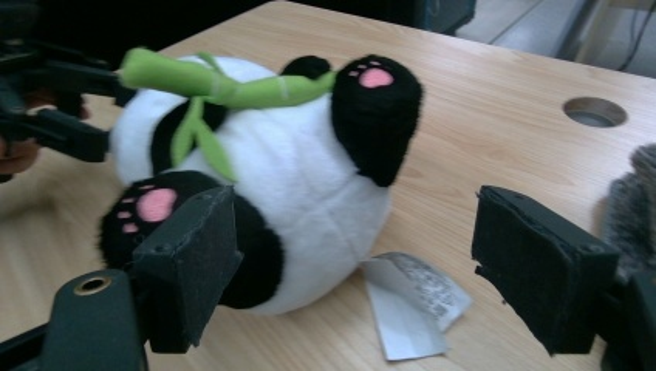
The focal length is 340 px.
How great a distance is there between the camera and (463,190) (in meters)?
0.264

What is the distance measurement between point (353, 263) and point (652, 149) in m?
0.183

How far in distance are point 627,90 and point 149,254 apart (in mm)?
434

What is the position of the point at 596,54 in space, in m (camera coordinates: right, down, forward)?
(1.077, -0.522, 1.335)

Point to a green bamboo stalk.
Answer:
(225, 85)

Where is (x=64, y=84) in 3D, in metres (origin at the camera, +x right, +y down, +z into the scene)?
(-0.199, -0.077, 0.253)

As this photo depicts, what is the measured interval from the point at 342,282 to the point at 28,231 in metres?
0.279

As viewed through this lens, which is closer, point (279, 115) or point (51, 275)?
point (279, 115)

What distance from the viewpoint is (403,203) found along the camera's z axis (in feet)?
0.858

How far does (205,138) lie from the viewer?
0.152 meters

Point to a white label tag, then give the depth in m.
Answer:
(410, 302), 0.207 m

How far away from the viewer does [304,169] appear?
162 mm

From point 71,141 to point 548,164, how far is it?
0.344m

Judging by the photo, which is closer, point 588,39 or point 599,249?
point 599,249

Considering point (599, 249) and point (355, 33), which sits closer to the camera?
point (599, 249)

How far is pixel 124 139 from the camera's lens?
0.203 meters

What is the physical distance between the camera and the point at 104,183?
1.056 ft

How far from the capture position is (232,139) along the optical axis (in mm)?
163

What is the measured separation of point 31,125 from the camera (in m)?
0.201
